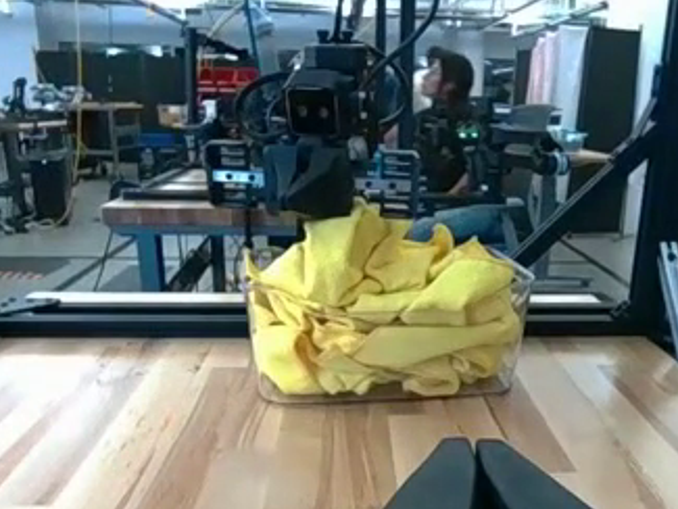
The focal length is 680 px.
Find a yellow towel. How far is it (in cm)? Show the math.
Location: (382, 309)
Edges: (250, 296), (509, 300)
Size in the image = sqrt((509 - 250)^2 + (300 - 296)^2) = 259 px
Real size: about 22.8 cm
Depth = focal length * real size / size in the image = 680 * 22.8 / 259 = 59.9 cm
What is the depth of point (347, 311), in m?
0.563
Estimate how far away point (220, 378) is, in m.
0.635
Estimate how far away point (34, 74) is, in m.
4.395
